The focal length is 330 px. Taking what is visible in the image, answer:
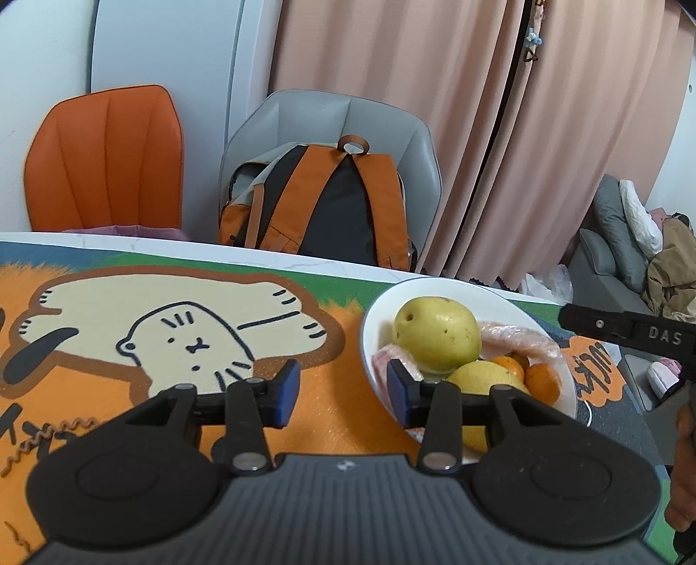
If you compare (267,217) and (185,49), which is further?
(185,49)

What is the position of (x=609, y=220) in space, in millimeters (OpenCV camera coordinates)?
(1570, -412, 1406)

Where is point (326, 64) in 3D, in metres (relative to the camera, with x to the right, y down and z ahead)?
(-0.071, -0.895, 1.060)

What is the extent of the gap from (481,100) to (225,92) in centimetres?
103.8

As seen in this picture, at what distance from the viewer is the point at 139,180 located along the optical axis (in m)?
0.698

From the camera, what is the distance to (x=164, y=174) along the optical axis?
700mm

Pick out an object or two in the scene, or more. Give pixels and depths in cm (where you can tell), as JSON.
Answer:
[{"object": "orange-and-black backpack", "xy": [330, 208], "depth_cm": 56.5}, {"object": "white bowl", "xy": [500, 308], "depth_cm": 31.1}, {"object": "orange chair", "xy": [104, 160], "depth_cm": 63.9}, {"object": "coiled brown cord", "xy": [47, 434]}]

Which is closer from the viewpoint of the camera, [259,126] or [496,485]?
[496,485]

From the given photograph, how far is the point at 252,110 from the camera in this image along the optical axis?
82.5 centimetres

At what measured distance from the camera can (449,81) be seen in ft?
3.584

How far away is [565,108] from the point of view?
1.102 metres

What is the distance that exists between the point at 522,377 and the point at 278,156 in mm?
583

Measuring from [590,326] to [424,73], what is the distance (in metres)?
1.295

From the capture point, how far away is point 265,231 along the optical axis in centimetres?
53.8

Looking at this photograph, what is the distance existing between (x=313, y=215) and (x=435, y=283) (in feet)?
1.012

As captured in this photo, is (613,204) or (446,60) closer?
(446,60)

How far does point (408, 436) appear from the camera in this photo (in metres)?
0.219

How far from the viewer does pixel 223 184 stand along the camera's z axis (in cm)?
61.4
